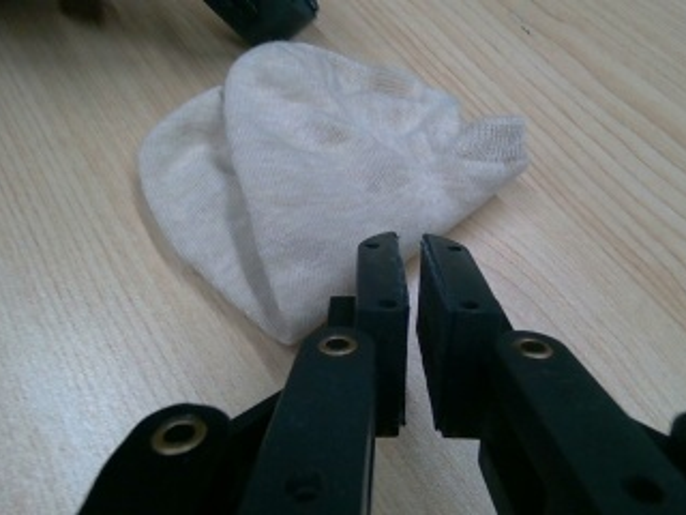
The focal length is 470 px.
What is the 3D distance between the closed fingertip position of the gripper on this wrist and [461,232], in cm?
3.7

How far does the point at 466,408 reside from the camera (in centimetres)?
7.5

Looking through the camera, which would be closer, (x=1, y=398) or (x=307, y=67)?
(x=1, y=398)

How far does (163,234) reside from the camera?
136 millimetres

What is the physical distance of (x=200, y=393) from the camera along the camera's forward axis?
0.114 m

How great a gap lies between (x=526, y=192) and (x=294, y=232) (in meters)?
0.086

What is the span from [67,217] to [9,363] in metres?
0.043

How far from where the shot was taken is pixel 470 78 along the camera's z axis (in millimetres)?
179

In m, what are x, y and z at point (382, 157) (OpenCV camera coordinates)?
(0.011, -0.028, 0.129)

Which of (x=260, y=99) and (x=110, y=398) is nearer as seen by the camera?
(x=110, y=398)

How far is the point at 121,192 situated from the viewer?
0.467ft

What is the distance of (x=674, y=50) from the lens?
0.198m

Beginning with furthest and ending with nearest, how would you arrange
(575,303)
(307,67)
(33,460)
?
(307,67) → (575,303) → (33,460)

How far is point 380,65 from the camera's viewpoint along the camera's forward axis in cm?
17.9

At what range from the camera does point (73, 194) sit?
141mm

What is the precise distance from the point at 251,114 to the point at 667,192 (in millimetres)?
142

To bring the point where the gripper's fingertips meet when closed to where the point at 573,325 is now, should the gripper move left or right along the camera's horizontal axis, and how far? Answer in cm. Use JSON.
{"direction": "right", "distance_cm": 5.0}

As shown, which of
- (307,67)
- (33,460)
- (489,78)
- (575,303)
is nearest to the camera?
(33,460)

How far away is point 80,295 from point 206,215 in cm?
3.8

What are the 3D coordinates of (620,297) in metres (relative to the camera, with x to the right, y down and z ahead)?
(0.082, 0.012, 0.133)

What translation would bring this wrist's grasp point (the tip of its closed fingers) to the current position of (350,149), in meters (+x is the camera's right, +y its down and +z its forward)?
(-0.013, -0.037, 0.020)

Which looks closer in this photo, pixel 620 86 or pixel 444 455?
pixel 444 455

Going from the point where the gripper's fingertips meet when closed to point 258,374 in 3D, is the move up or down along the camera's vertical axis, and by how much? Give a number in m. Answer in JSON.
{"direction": "down", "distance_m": 0.022}

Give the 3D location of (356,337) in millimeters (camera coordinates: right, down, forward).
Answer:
(2, 12, 72)

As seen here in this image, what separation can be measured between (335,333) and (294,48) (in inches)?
4.65

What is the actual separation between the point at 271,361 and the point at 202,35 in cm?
13.3

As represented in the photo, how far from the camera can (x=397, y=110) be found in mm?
152
